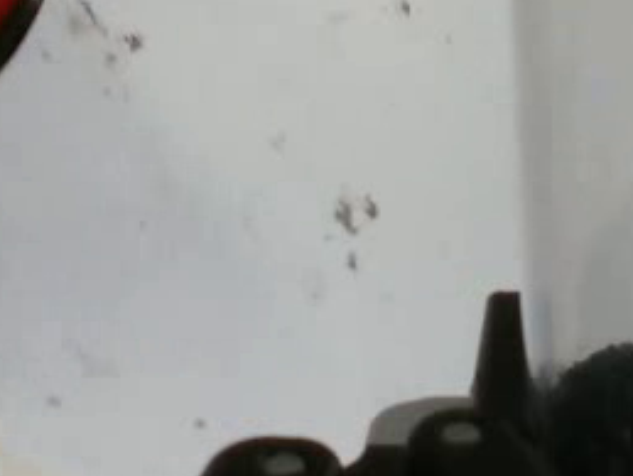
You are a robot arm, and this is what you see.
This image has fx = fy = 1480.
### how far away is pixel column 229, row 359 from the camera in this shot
The depth is 11.5 inches.

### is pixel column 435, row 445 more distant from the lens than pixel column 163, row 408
no

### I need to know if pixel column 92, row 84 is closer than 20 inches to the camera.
yes

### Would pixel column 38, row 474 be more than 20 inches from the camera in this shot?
no

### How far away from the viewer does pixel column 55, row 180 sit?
Approximately 11.2 inches.

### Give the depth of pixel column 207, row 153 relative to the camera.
Maybe 12.6 inches.

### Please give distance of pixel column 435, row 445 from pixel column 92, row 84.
Roughly 7.4 inches.

